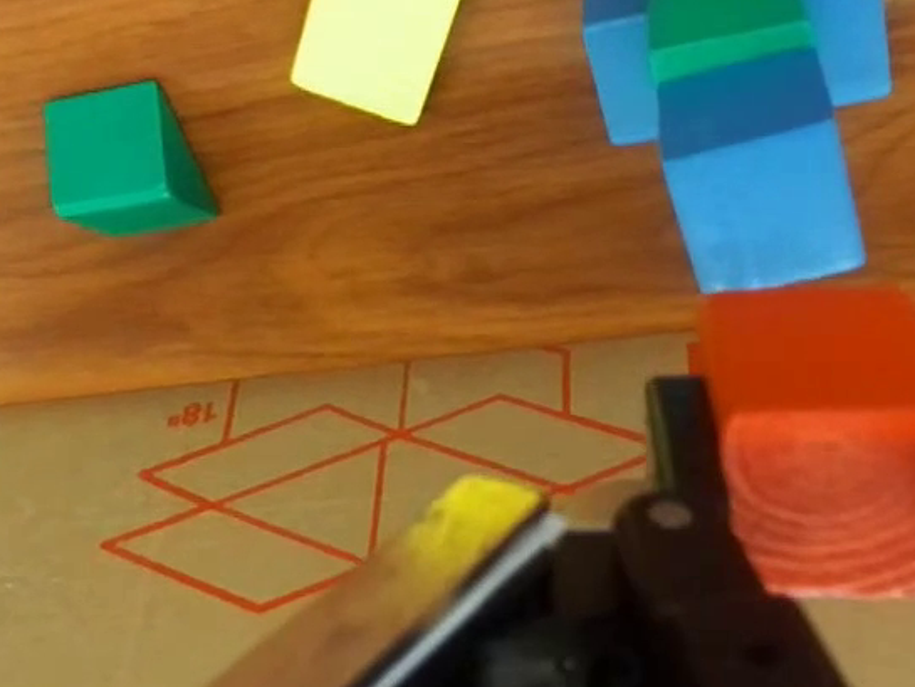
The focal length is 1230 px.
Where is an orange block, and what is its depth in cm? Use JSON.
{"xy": [825, 368], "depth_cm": 15.7}
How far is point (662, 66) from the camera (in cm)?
22.3
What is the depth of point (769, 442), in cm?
14.9
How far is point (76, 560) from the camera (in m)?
0.336
